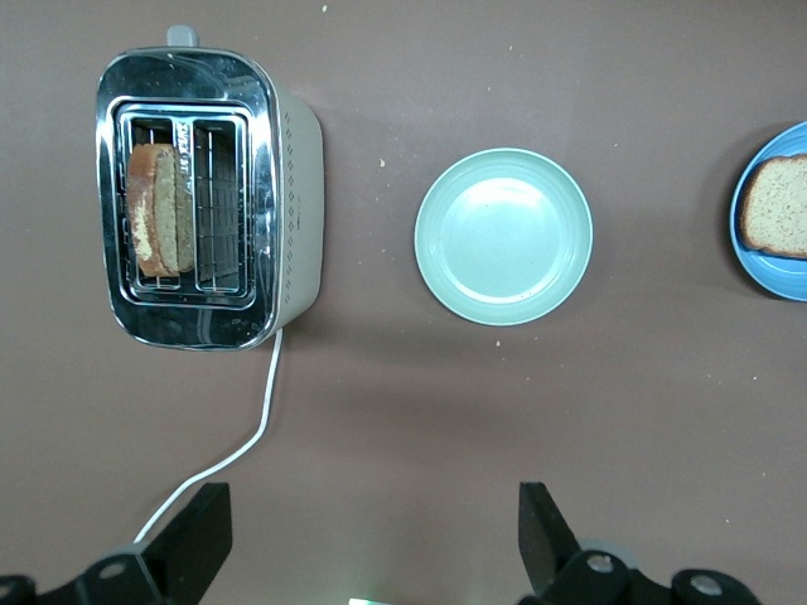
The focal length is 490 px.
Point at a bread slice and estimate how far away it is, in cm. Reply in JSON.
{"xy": [774, 201], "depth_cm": 52.8}
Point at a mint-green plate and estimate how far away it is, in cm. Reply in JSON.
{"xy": [502, 227], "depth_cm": 56.3}
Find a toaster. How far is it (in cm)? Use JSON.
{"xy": [245, 141], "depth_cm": 38.8}
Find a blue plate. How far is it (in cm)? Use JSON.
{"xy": [783, 276], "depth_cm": 55.0}
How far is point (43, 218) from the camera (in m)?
0.60
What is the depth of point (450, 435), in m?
0.62
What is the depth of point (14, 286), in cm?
61.6
